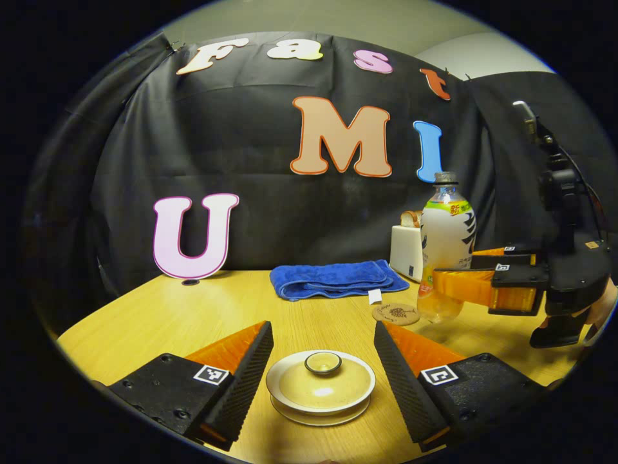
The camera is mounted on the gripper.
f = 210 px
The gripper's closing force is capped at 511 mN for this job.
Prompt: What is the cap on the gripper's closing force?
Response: 511 mN

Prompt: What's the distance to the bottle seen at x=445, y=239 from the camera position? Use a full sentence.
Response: In this image, the depth of the bottle seen at x=445, y=239 is roughly 0.189 m.

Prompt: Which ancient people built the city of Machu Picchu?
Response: Machu Picchu was built by the Inca in the fifteenth century.

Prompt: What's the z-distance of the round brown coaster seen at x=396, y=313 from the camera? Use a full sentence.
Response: The camera depth at the round brown coaster seen at x=396, y=313 is 0.318 m.

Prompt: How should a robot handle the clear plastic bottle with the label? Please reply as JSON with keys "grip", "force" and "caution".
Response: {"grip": "around the sides of the body", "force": "firm but gentle", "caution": "keep it upright and avoid crushing the plastic"}

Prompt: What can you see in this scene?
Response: There are colourful letters on a black cloth, a wooden table with a blue towel, a labelled bottle, a round coaster, a white container and a round dish-like object with a dark-rimmed knob, plus gripper jaws.

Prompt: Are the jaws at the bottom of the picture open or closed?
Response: They are open.

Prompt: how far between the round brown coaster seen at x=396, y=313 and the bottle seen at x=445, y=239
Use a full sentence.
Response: Taking depth into account, the round brown coaster seen at x=396, y=313 and the bottle seen at x=445, y=239 are 0.204 m apart.

